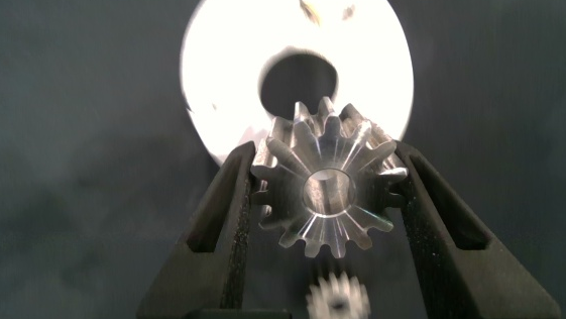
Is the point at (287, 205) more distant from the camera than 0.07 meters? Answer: Yes
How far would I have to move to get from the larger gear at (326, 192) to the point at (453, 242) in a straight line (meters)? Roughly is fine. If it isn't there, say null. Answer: Around 0.04 meters
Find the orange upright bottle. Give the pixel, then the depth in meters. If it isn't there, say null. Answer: null
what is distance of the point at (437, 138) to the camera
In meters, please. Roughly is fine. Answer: Around 0.21 meters
